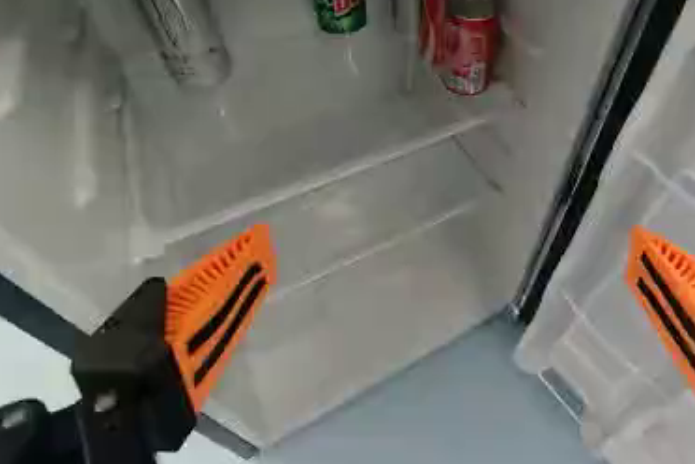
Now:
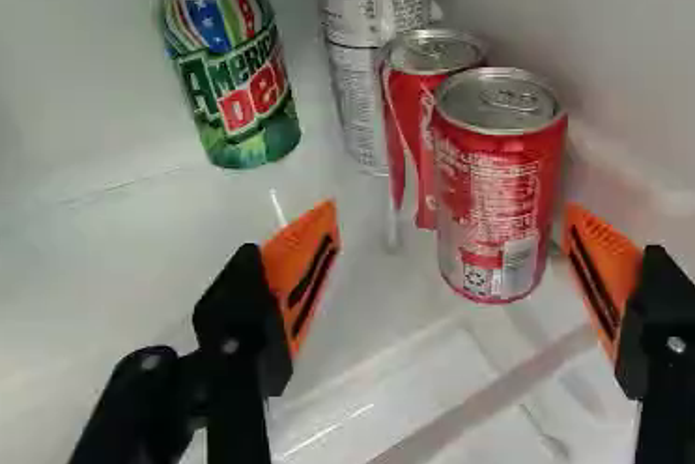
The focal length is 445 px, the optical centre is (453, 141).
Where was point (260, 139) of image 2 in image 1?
[350, 18]
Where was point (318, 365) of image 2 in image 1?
[371, 147]
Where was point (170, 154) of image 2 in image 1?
[298, 24]
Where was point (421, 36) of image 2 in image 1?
out of view
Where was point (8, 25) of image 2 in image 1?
out of view
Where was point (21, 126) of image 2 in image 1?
[233, 4]
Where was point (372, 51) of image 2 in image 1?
out of view
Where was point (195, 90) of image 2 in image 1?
out of view
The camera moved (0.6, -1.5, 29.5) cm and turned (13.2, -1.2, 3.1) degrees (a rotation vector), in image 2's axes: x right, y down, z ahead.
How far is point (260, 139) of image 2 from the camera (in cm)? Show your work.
Match in image 1: (350, 18)
Lens distortion: small
Without the rotation = (350, 18) rotated by (-13.2, 1.2, -3.1) degrees = (360, 129)
Disparity in x = 360 - 260 = 100 px
Pixels from centre = 360 - 453 = -93 px
Depth = (focal length * move right - pixels from centre * move ahead) / disparity = (445 * 0.6 - (-93) * 29.5) / 100 = (267 - (-2743.5)) / 100 = 3010.5 / 100 = 30.1 cm
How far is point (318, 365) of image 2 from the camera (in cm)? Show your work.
Match in image 1: (371, 147)
Lens distortion: small
Without the rotation = (371, 147) rotated by (-13.2, 1.2, -3.1) degrees = (382, 256)
Disparity in y = 256 - 365 = -109 px
Pixels from centre = 256 - 141 = 115 px
Depth = (focal length * move down - pixels from centre * move ahead) / disparity = (445 * (-1.5) - 115 * 29.5) / (-109) = (-667.5 - 3392.5) / (-109) = -4060 / (-109) = 37.2 cm
